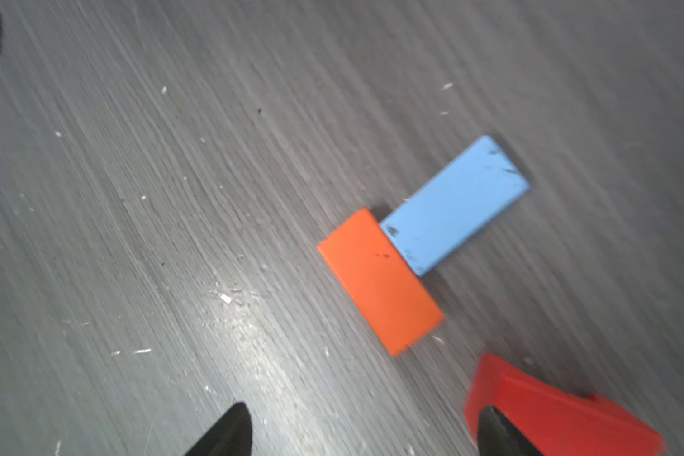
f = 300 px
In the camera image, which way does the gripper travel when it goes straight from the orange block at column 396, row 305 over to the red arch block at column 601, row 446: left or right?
right
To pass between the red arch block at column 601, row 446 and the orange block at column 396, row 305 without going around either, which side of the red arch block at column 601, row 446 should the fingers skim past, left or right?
left
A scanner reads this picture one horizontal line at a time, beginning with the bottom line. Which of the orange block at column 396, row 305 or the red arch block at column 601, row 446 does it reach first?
the red arch block
